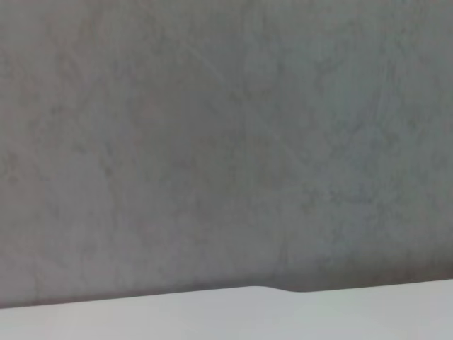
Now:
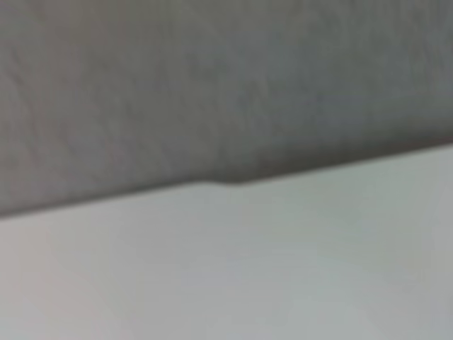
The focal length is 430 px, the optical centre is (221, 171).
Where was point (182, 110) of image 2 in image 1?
[245, 221]
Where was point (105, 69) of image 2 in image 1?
[181, 179]
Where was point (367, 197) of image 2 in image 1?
[430, 325]
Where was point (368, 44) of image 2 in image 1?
[426, 175]
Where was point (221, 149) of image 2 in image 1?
[279, 262]
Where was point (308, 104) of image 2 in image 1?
[366, 226]
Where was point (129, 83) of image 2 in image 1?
[200, 193]
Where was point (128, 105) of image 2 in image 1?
[196, 212]
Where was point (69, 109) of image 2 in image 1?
[145, 212]
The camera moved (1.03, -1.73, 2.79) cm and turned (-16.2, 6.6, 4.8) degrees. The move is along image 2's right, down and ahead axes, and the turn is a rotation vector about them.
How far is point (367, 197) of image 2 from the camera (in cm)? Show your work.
In image 1: (430, 325)
Lens distortion: small
Corrected for the turn = (430, 325) rotated by (16.2, -6.6, -4.8) degrees = (369, 179)
Shift in y = 179 - 197 = -18 px
Pixels from centre = 179 - 171 = 8 px
Depth = (focal length * move down - pixels from centre * move ahead) / shift = (430 * (-1.73) - 8 * 2.79) / (-18) = (-743.9 - 22.32) / (-18) = -766.22 / (-18) = 42.6 cm
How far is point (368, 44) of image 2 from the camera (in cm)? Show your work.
In image 1: (426, 175)
Lens distortion: small
Corrected for the turn = (426, 175) rotated by (16.2, -6.6, -4.8) degrees = (370, 38)
Shift in y = 38 - 44 = -6 px, too small to triangulate
Depth by eye: about 47.8 cm
